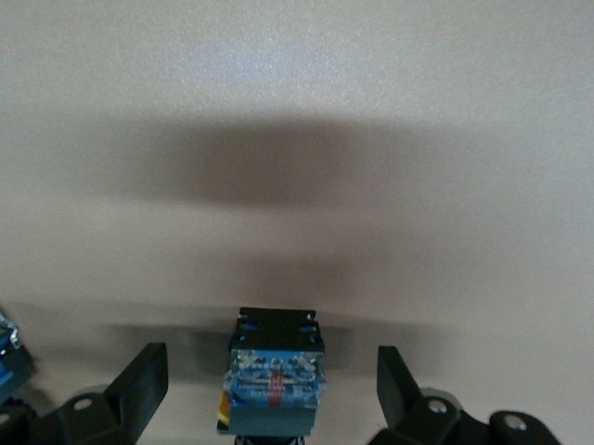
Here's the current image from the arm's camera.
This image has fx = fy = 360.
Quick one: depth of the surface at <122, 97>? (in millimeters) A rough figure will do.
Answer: That's 127 mm.
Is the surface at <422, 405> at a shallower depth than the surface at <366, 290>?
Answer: Yes.
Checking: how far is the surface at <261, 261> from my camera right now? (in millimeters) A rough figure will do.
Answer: About 145 mm.
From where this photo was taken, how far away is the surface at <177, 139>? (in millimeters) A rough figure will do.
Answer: It's 131 mm away.
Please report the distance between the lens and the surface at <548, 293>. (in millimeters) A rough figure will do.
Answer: Close to 151 mm.
